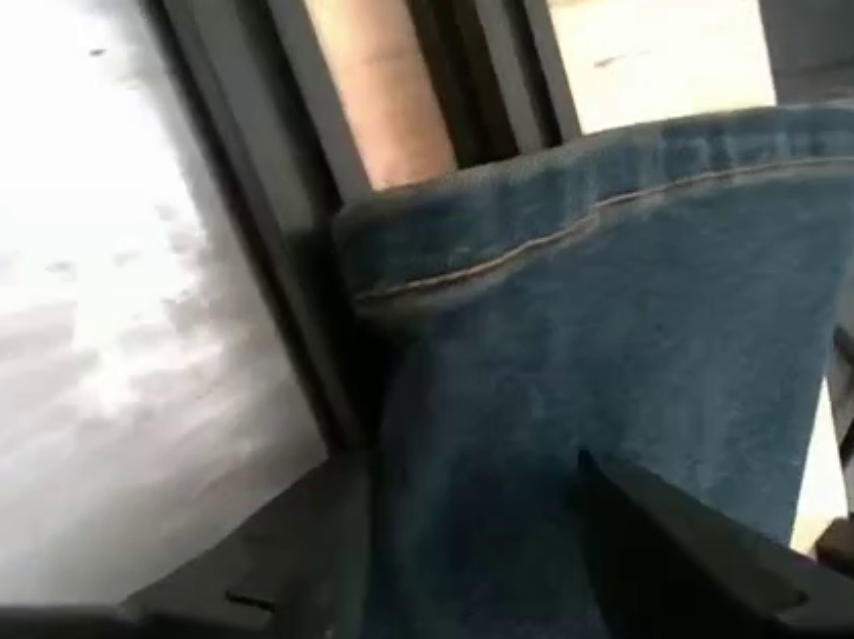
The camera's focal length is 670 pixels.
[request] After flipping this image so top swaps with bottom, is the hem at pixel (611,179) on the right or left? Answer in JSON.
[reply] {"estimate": "right"}
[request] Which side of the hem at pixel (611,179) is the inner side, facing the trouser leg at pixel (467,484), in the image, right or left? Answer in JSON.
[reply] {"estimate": "left"}
